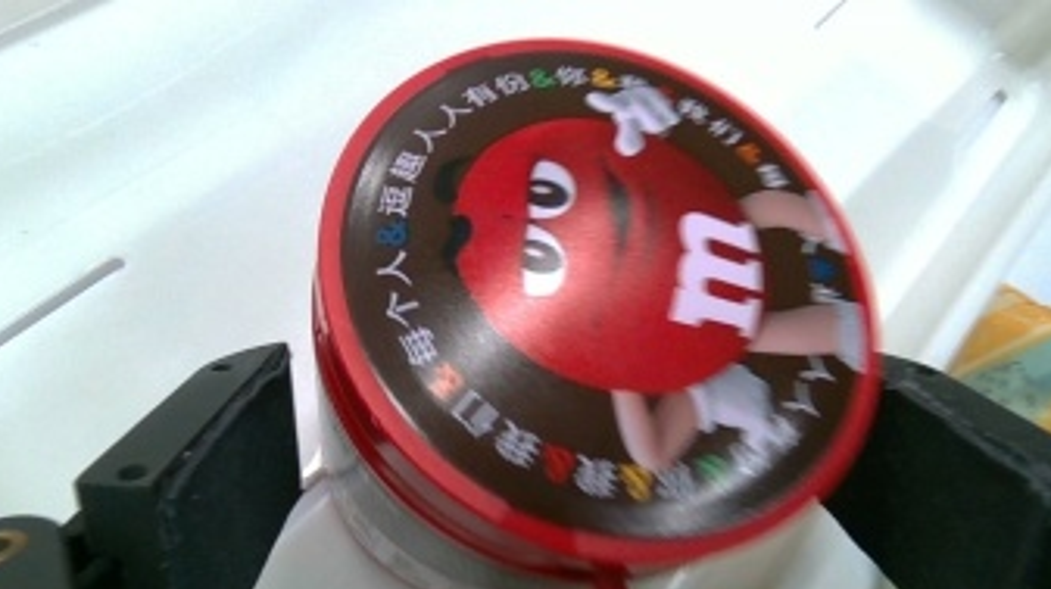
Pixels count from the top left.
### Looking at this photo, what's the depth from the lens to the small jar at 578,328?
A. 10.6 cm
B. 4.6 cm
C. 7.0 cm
C

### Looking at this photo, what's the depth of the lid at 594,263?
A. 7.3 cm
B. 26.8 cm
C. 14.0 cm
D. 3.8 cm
A

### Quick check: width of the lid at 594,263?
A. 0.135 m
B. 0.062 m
B

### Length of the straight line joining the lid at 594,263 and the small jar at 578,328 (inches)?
0.3 in.

